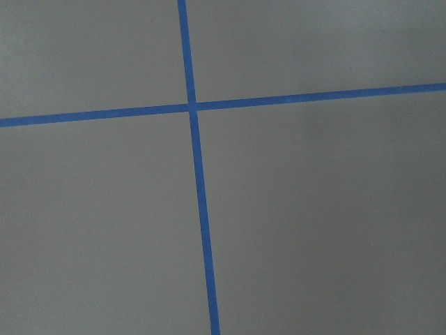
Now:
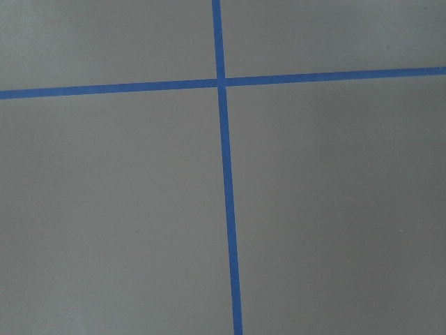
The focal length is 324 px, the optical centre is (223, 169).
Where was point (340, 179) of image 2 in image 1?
[311, 197]
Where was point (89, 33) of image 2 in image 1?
[60, 62]
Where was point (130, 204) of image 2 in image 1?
[105, 231]
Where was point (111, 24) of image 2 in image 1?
[82, 52]
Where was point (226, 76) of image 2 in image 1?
[197, 101]
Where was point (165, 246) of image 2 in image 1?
[141, 271]
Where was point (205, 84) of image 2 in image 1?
[177, 109]
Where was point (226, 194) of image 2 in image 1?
[200, 216]
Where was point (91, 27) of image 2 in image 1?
[62, 56]
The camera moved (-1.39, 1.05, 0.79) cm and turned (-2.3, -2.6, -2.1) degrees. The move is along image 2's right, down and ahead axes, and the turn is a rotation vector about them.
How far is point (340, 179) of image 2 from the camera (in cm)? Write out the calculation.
In image 1: (311, 197)
Lens distortion: small
With the camera's turn undone = (311, 197) rotated by (2.3, 2.6, 2.1) degrees = (326, 188)
Shift in x = 326 − 340 = -14 px
Pixels from centre = 326 − 223 = 103 px
Depth = (focal length × move right − pixels from centre × move ahead) / shift = (324 × (-1.39) − 103 × 0.79) / (-14) = (-450.36 − 81.37) / (-14) = -531.73 / (-14) = 38.0 cm
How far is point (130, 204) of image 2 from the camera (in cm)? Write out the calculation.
In image 1: (105, 231)
Lens distortion: small
With the camera's turn undone = (105, 231) rotated by (2.3, 2.6, 2.1) degrees = (120, 213)
Shift in x = 120 − 130 = -10 px
Pixels from centre = 120 − 223 = -103 px
Depth = (focal length × move right − pixels from centre × move ahead) / shift = (324 × (-1.39) − (-103) × 0.79) / (-10) = (-450.36 − (-81.37)) / (-10) = -368.99 / (-10) = 36.9 cm
